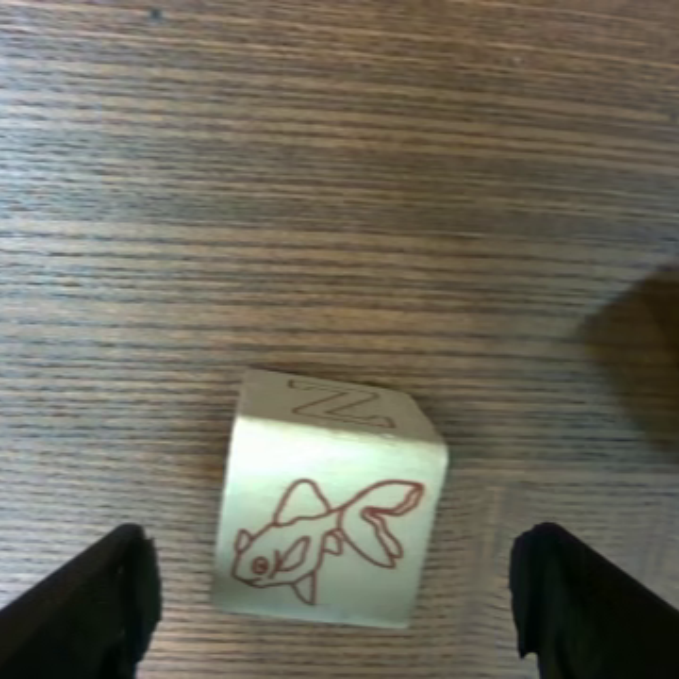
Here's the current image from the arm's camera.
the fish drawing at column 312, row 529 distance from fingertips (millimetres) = 13
